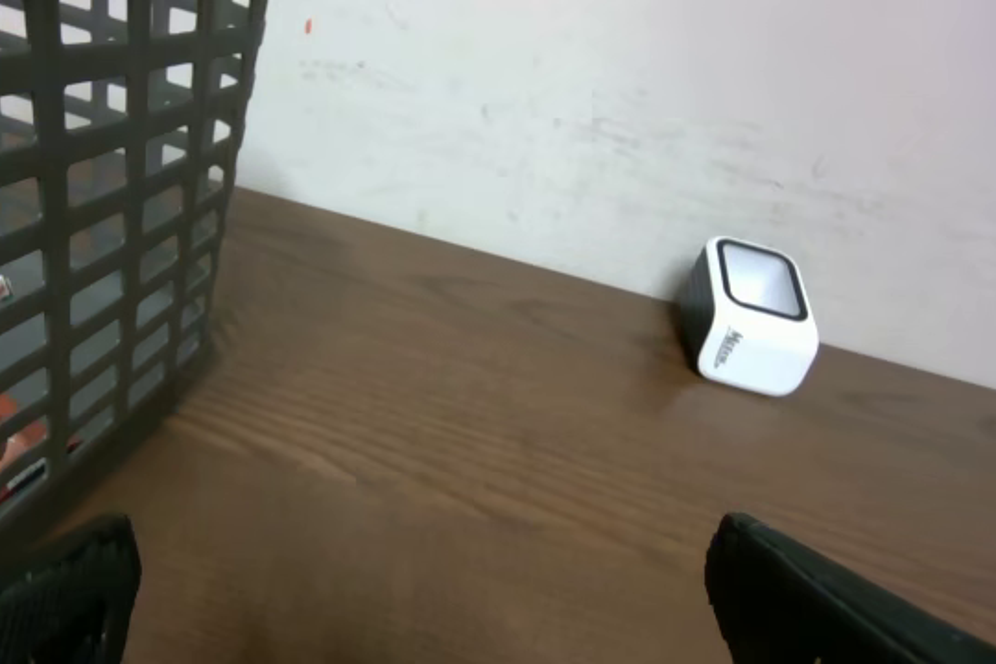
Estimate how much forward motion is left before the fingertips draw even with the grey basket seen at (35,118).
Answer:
around 9.3 centimetres
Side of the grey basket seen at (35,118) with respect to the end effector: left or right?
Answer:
left
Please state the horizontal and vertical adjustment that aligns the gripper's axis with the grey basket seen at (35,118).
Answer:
10.0 centimetres left, 5.4 centimetres up
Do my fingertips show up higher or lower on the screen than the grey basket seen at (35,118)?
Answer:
lower
